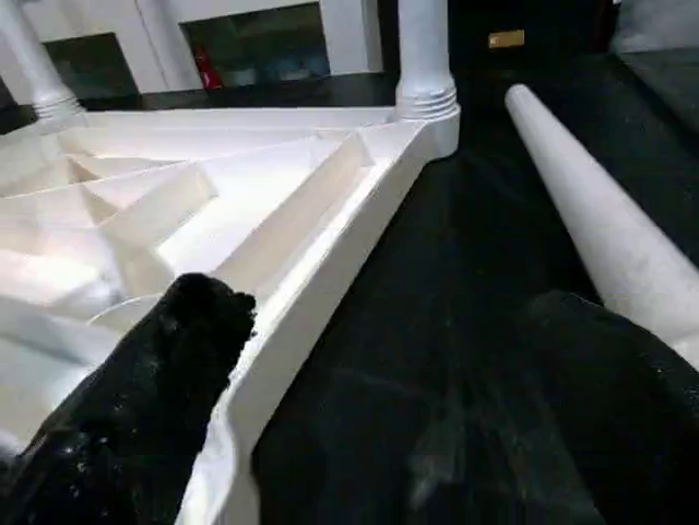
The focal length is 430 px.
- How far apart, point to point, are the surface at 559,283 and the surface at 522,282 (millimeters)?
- They're about 20 millimeters apart.
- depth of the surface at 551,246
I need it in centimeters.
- Roughly 27.8 centimeters.
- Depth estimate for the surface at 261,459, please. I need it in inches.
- Its depth is about 7.5 inches.
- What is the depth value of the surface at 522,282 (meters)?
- About 0.256 meters.
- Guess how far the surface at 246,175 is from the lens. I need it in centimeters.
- Roughly 42.6 centimeters.
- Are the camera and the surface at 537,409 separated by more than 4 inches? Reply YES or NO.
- YES
